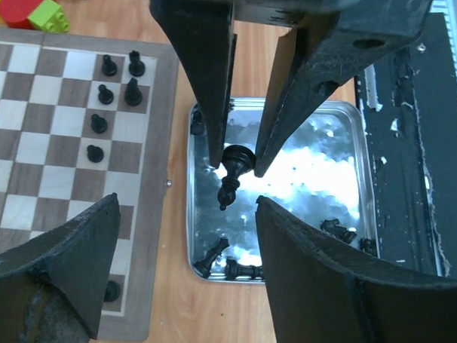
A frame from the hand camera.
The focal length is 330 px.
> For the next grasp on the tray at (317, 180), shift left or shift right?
right
